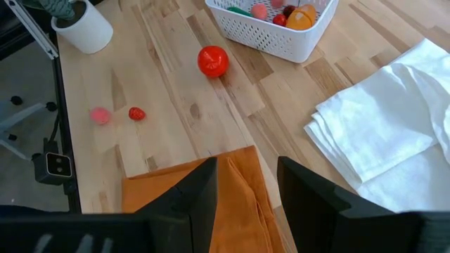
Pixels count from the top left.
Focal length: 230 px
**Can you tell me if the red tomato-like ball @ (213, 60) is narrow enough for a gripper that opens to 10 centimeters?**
yes

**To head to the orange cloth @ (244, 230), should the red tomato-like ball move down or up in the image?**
down

